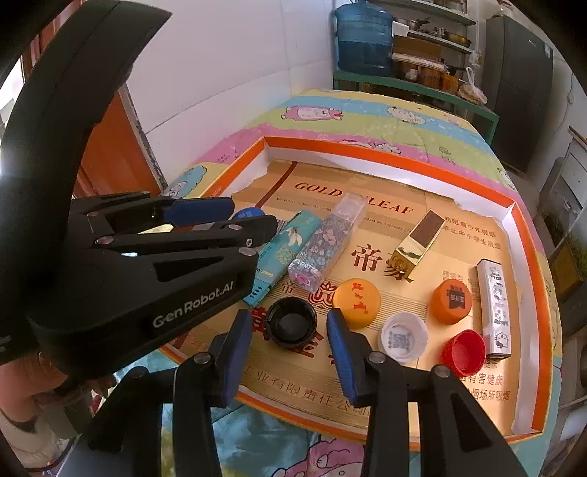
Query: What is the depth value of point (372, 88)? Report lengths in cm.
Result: 127.1 cm
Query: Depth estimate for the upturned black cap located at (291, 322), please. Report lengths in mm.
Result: 131 mm
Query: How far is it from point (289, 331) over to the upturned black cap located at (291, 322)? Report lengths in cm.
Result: 0.6 cm
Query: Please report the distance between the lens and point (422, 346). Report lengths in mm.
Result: 105 mm
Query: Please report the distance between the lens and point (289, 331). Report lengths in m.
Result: 0.128 m
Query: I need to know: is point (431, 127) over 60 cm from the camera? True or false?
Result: false
